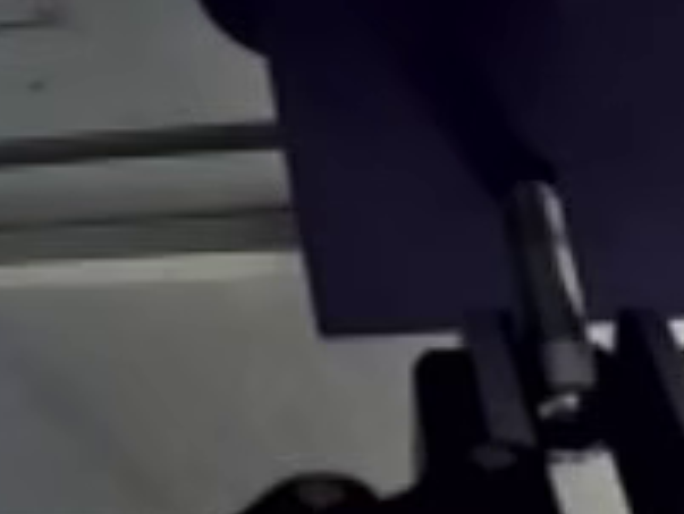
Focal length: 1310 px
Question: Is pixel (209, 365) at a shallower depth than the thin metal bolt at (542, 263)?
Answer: No

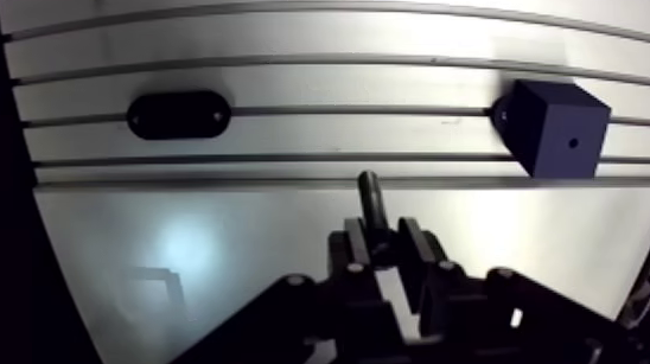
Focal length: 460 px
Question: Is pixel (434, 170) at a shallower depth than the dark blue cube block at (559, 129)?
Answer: No

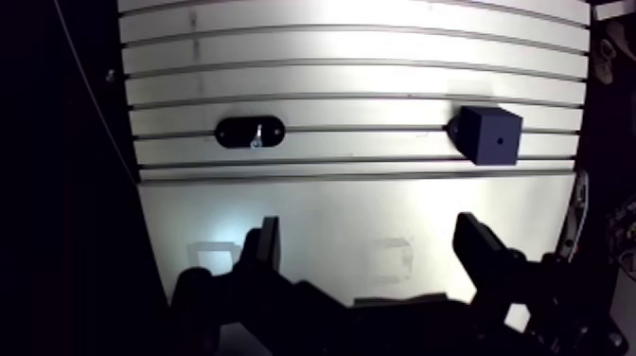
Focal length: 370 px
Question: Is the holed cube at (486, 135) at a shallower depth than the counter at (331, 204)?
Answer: Yes

